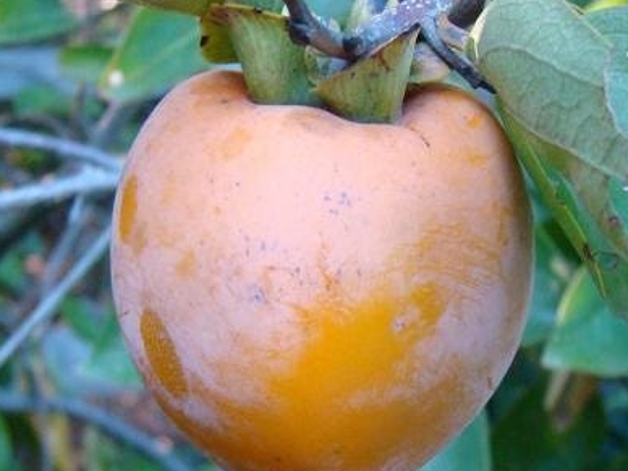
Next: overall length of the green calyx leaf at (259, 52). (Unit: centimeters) 2.3
